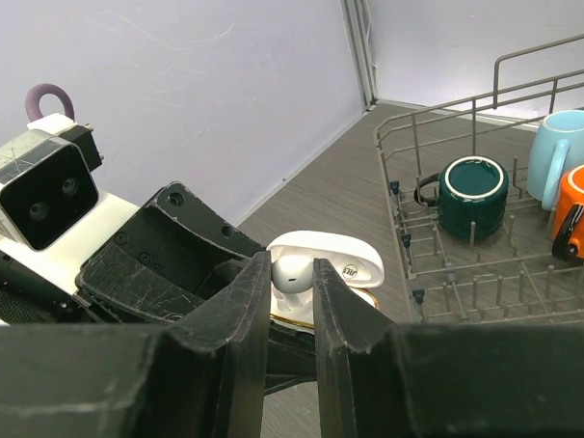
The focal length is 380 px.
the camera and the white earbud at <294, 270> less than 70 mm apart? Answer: No.
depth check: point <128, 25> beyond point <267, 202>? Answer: No.
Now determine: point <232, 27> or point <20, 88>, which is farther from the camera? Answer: Point <232, 27> lies farther out.
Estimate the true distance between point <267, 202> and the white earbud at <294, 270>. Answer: Around 621 mm, point to point.
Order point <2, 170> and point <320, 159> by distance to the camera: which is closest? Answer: Point <2, 170> is nearer.
